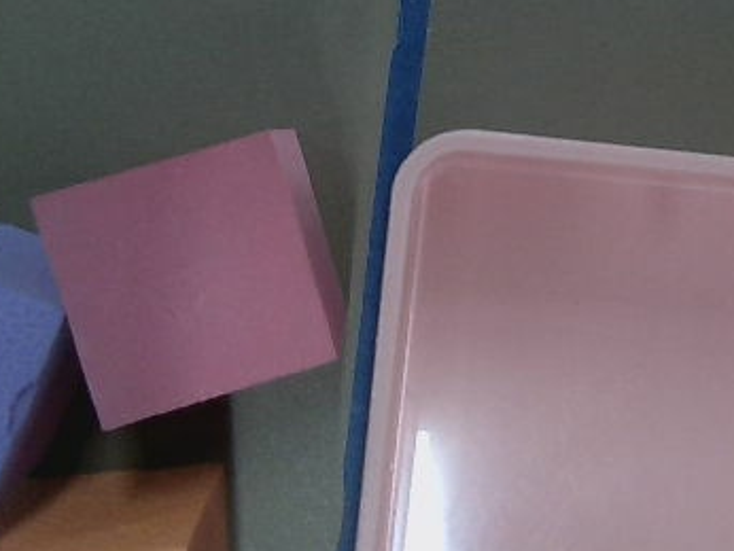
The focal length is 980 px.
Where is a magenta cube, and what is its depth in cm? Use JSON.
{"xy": [191, 259], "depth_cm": 23.8}
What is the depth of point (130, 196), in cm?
23.6
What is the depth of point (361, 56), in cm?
29.6
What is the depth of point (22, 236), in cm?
28.4
